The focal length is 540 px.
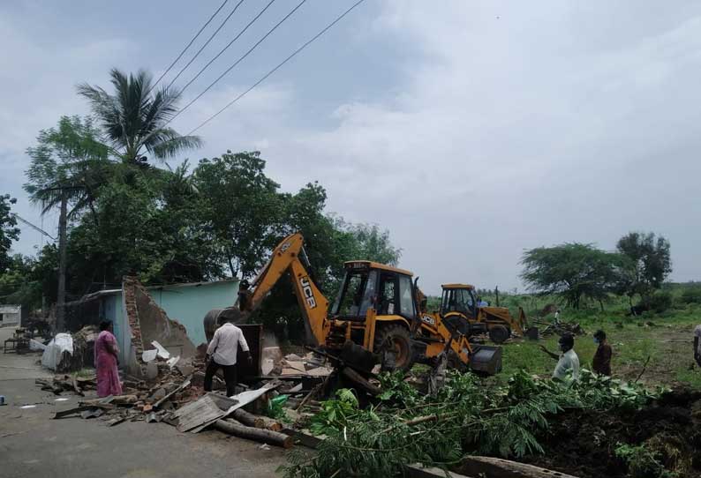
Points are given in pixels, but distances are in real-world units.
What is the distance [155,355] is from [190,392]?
406 cm

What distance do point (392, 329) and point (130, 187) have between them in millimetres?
16006

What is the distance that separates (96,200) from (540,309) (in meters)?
32.8

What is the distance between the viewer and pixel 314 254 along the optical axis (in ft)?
73.2

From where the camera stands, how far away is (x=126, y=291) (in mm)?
15258

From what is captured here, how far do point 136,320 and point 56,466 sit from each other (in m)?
8.71

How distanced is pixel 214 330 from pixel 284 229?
920 cm

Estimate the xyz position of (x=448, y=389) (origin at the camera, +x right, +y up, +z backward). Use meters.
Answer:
(1.32, -2.03, -7.25)

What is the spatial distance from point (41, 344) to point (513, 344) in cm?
2078

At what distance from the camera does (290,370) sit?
13844 millimetres

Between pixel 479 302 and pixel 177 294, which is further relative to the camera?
pixel 479 302

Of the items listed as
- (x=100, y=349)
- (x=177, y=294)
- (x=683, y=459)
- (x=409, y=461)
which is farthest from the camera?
(x=177, y=294)

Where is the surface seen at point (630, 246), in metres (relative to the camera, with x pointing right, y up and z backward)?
(24.04, -0.64, -46.06)

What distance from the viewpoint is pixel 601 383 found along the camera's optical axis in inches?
261

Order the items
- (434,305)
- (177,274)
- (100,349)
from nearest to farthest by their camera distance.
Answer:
(100,349)
(177,274)
(434,305)

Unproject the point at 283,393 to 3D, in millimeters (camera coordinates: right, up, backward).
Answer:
(-1256, -2919, -10117)

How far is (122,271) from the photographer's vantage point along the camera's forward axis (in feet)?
71.8

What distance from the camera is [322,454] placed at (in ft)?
17.4

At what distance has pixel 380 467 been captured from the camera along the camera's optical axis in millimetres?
5230

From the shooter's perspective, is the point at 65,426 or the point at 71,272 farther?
the point at 71,272

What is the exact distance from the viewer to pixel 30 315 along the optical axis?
122 ft

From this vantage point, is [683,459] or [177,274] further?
[177,274]

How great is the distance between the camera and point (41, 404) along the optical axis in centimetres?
1082
